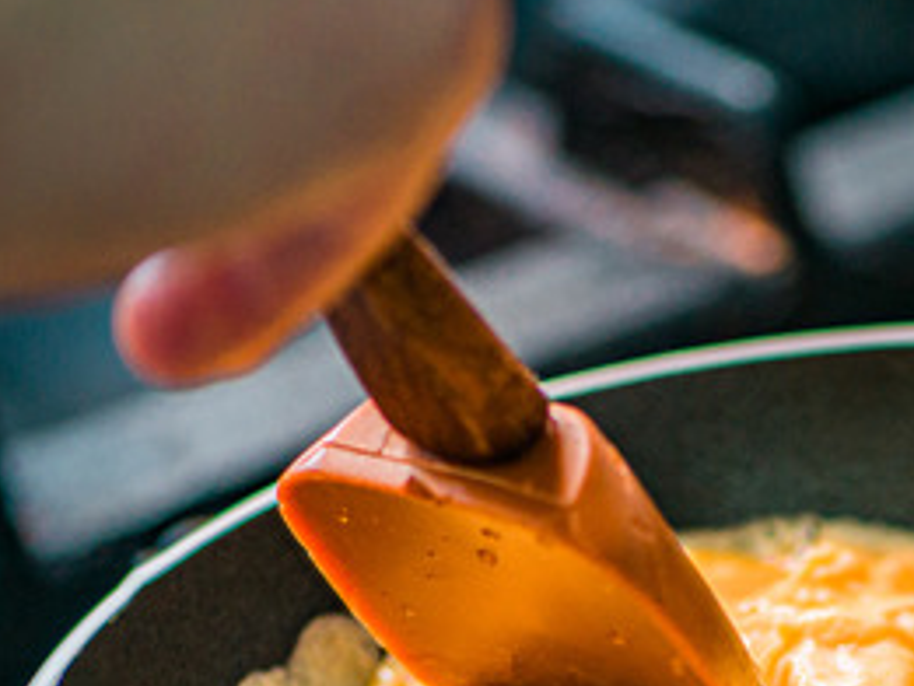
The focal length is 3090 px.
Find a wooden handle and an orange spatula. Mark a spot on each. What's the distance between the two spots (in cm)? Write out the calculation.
Wooden handle: pixel (435, 362), depth ≈ 32.1 cm
Orange spatula: pixel (513, 537), depth ≈ 32.8 cm
Difference across the image ≈ 1.9 cm
Depth difference = 32.8 - 32.1 = 0.7 cm
Distance = √(difference across the image² + depth difference²) = √(1.9² + 0.7²) = 2.0 cm
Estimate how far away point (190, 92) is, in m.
0.265
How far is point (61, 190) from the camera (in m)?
0.264
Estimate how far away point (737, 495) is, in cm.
41.7
